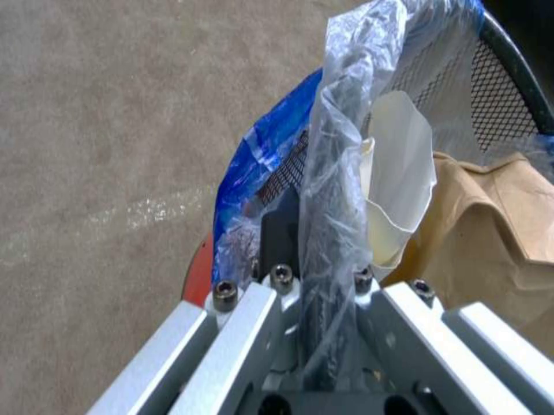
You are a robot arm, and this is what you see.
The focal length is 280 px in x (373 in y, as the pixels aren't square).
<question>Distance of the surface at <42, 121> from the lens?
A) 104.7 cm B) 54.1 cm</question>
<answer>B</answer>
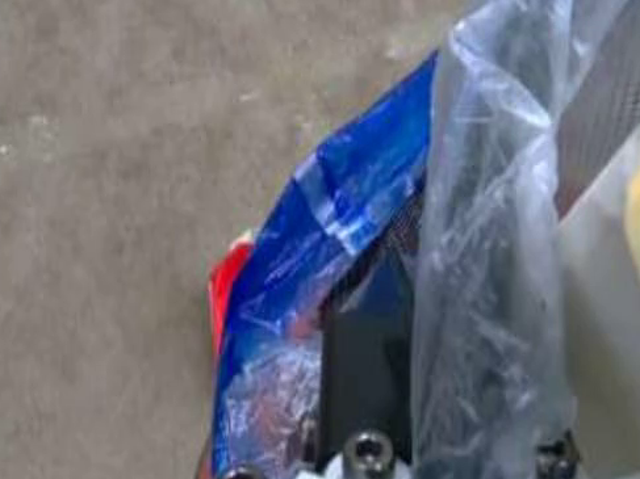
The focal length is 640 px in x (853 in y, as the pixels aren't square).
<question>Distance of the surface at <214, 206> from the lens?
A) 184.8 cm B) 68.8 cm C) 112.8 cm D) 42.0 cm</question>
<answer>B</answer>
